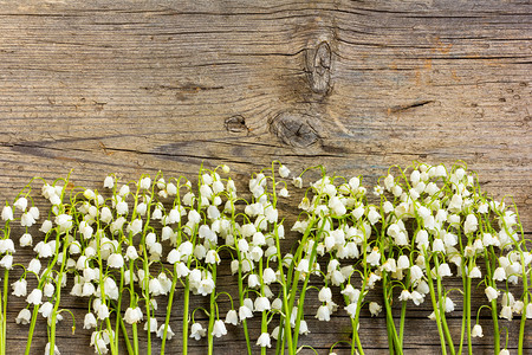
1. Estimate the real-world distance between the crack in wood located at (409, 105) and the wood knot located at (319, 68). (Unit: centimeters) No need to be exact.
approximately 7 centimeters
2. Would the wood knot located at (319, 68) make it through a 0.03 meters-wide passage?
yes
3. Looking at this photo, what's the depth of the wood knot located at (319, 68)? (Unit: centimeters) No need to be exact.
approximately 48 centimeters
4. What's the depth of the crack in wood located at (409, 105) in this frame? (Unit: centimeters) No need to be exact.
approximately 48 centimeters
